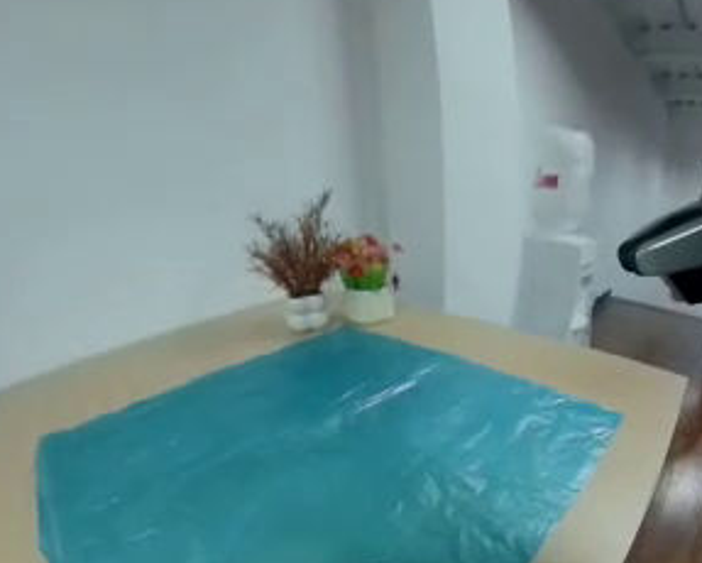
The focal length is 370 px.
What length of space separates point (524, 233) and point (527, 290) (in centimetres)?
26.4

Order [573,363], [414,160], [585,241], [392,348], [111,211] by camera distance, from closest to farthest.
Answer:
[573,363]
[392,348]
[111,211]
[414,160]
[585,241]

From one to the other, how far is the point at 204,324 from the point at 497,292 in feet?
3.914

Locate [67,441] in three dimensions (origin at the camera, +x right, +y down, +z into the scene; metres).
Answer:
(-0.434, 0.220, 0.429)

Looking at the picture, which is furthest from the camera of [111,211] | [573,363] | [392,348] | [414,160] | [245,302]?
[414,160]

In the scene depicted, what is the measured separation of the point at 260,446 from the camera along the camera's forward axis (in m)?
0.411

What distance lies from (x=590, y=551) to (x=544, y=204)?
66.88 inches

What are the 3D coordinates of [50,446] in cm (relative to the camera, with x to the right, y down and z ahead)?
(-46.2, 22.5, 41.7)

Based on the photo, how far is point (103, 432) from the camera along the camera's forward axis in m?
0.455

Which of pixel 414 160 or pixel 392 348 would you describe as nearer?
pixel 392 348

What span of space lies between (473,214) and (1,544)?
4.893 ft

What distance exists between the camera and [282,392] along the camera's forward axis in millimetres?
551

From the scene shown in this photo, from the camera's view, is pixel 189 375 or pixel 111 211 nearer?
pixel 189 375

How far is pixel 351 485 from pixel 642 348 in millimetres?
3269

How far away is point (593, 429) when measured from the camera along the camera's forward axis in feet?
1.318

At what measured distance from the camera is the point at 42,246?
72.0cm

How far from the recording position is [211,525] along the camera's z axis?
0.283m

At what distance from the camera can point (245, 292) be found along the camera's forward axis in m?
1.090

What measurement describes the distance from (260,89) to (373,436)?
3.376 feet

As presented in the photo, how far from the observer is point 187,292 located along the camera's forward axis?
96.7cm

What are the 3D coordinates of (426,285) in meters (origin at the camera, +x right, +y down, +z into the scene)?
(0.277, 0.008, 1.368)

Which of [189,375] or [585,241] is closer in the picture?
[189,375]

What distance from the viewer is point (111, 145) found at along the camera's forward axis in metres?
0.813
